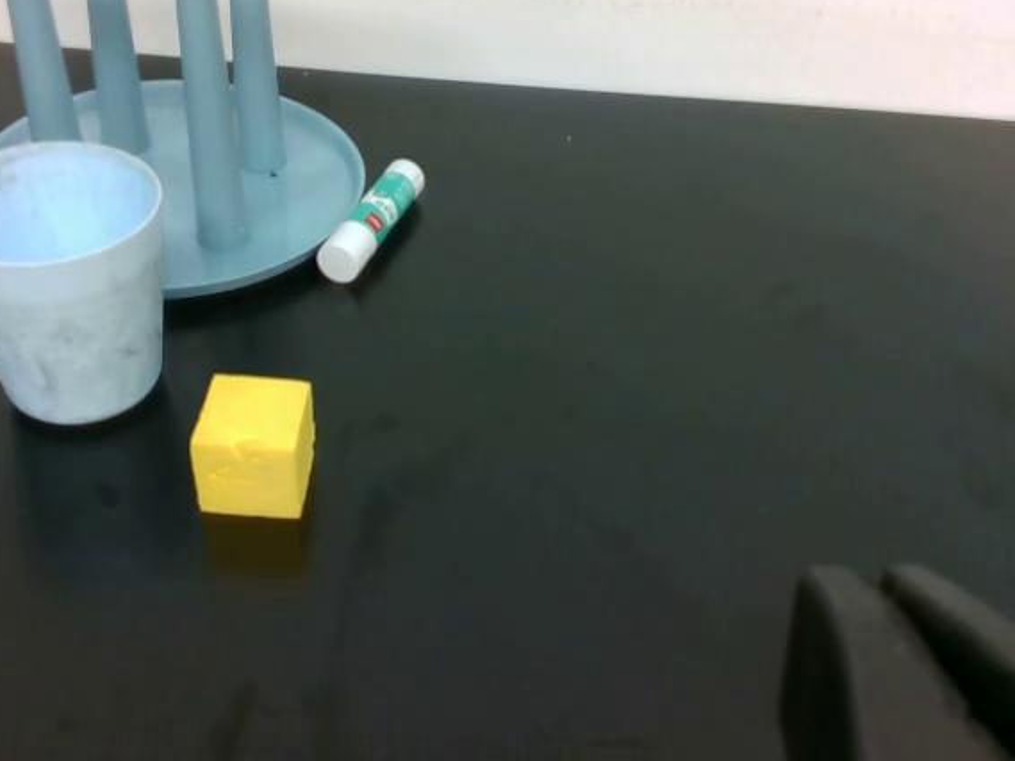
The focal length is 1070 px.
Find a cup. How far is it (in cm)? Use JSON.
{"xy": [49, 284], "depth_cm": 34.3}
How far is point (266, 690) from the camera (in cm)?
31.4
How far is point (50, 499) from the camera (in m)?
0.36
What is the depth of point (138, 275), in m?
0.36
